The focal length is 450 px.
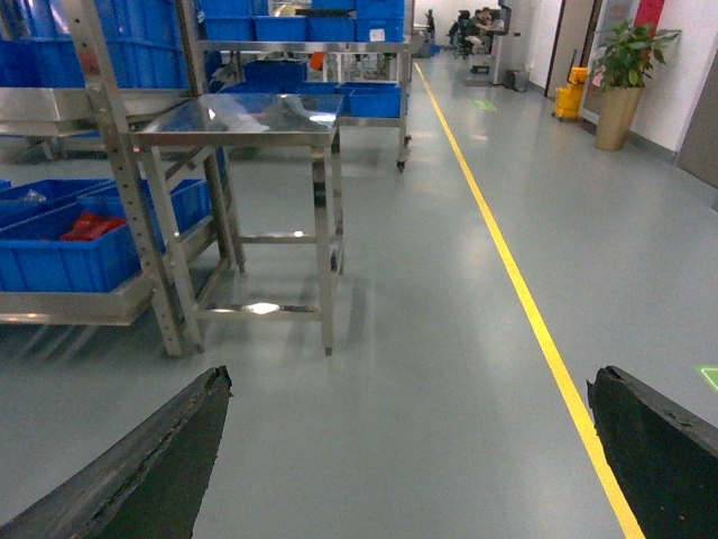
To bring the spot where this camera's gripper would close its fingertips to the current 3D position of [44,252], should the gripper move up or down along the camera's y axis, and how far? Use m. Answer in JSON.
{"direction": "up", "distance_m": 0.100}

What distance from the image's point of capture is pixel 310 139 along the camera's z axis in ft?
3.95

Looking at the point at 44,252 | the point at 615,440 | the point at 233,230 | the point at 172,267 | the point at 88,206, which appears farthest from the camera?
the point at 233,230

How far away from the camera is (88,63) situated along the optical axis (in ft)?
3.54

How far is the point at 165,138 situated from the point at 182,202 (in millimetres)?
639

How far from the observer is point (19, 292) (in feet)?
4.23

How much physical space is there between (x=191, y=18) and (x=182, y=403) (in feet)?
6.20

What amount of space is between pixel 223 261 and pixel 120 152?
2.966 feet

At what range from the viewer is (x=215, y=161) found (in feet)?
5.96

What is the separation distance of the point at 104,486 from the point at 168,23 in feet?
6.34

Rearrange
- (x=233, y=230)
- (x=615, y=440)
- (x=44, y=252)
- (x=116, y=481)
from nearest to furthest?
(x=116, y=481) < (x=615, y=440) < (x=44, y=252) < (x=233, y=230)

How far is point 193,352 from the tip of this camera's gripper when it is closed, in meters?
1.68

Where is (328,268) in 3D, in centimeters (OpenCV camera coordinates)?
(-12.6, -3.4, 144.1)

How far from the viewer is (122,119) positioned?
1180 mm

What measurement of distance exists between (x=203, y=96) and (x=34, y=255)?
33.24 inches

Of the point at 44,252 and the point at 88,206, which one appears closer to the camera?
the point at 44,252

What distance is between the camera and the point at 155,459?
2.76 inches

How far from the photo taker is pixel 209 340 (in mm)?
1691

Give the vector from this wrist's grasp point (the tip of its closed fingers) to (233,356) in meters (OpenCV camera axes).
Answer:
(-0.487, 0.253, 1.513)

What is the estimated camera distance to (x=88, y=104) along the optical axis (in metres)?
1.12

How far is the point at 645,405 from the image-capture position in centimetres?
8.5

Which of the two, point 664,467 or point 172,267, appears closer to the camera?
point 664,467

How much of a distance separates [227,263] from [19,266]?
87.2 cm

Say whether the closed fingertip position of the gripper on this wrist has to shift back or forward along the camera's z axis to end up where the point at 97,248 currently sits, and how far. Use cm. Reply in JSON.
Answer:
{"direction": "forward", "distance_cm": 116.2}

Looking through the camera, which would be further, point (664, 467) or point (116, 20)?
point (116, 20)

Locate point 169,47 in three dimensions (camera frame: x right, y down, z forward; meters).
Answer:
(-0.708, -0.831, 1.607)

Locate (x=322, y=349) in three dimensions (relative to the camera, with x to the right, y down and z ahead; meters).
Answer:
(-0.164, 0.256, 1.647)
